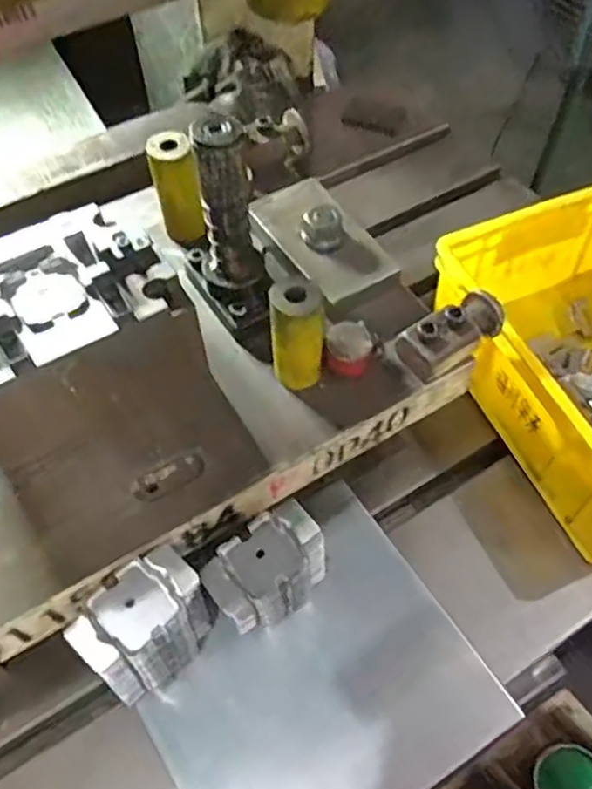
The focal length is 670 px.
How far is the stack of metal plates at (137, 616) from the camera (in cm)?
51.9
